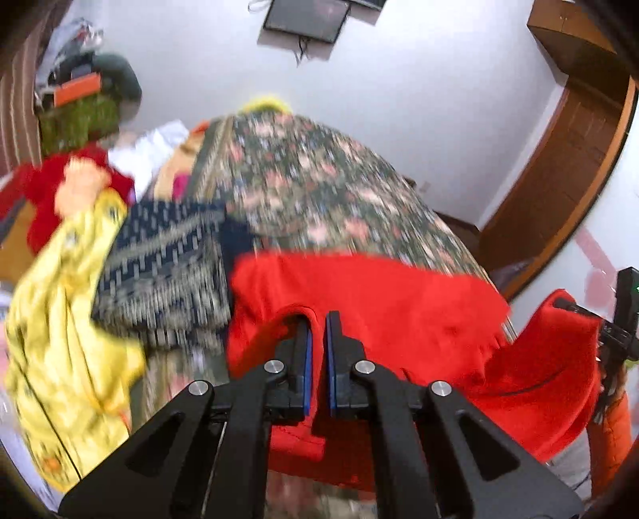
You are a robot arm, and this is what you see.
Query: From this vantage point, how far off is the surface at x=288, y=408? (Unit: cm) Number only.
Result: 6.3
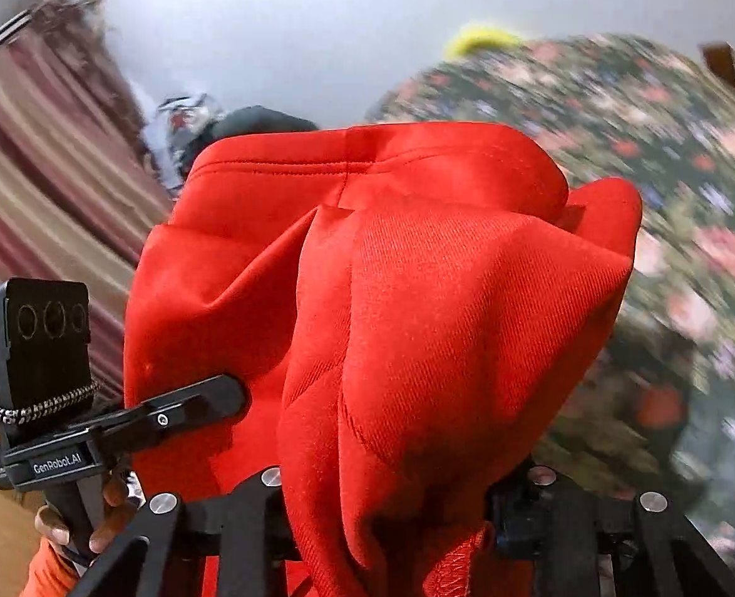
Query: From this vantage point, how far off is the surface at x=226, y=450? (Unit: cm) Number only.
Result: 15.4
